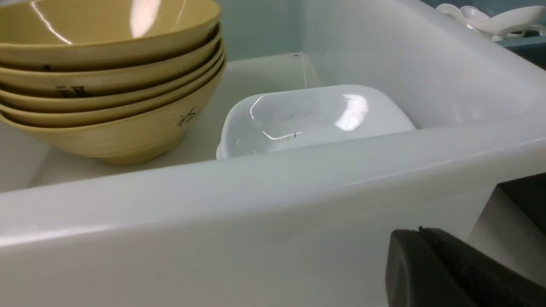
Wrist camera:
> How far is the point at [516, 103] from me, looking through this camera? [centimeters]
17.8
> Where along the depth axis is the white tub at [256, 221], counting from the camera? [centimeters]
12.9
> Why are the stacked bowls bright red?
They aren't red; the stacked bowls are a yellowish tan.
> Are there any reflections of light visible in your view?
Yes, there are bright glare spots on the shiny surfaces of the dishes.
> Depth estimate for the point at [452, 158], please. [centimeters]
13.6
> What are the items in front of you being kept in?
They are in a white, smooth-sided bin or tub.
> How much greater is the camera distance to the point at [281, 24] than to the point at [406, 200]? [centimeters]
40.6
